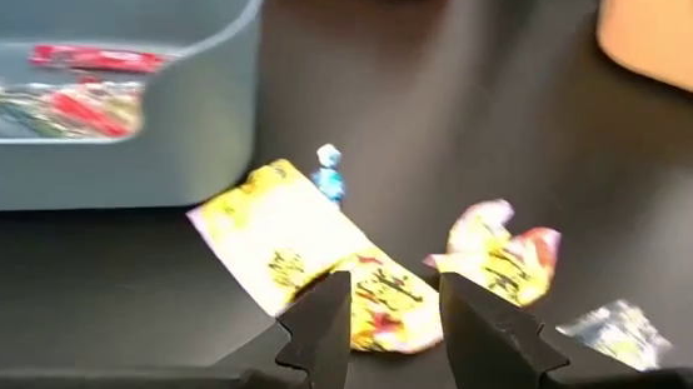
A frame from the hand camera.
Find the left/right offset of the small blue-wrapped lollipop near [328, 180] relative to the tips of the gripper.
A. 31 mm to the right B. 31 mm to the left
B.
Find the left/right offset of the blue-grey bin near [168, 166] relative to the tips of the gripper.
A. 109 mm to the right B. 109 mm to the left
B.
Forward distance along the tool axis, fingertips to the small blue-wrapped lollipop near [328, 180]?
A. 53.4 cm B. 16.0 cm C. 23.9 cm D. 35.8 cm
B.
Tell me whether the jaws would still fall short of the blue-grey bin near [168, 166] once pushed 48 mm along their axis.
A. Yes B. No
A.
